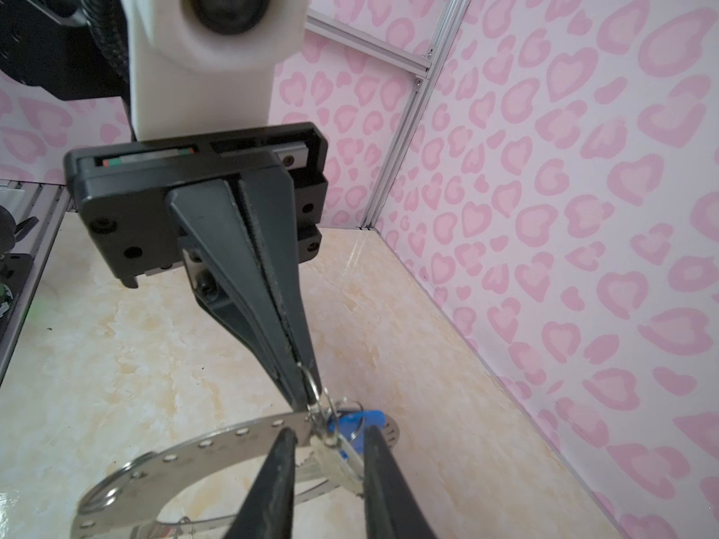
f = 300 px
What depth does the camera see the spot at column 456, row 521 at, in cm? 37.6 cm
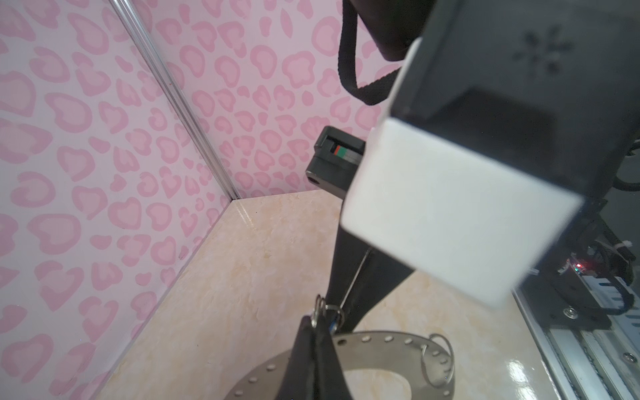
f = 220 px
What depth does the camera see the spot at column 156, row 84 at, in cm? 62.1 cm
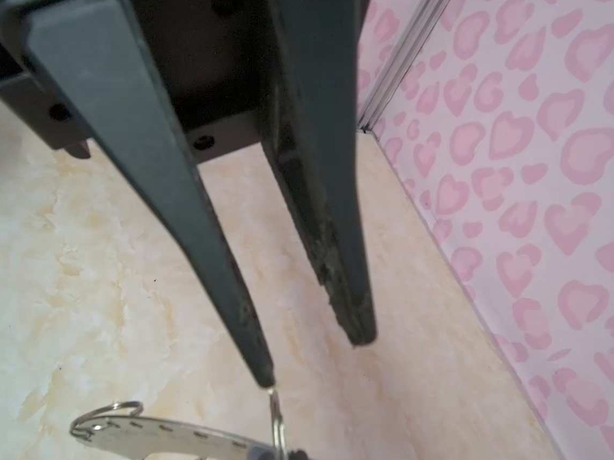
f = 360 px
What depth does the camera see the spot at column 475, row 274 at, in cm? 65.9 cm
